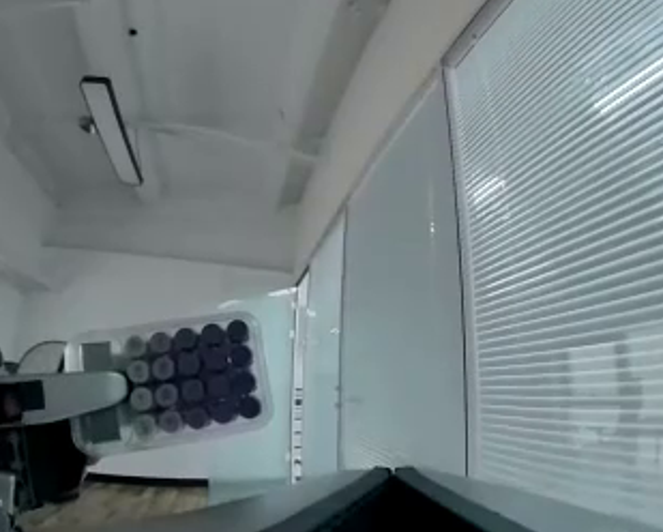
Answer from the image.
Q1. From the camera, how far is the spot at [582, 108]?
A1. 0.49 m

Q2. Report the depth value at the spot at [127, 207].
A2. 3.57 m

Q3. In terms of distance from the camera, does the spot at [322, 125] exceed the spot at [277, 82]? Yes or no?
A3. yes

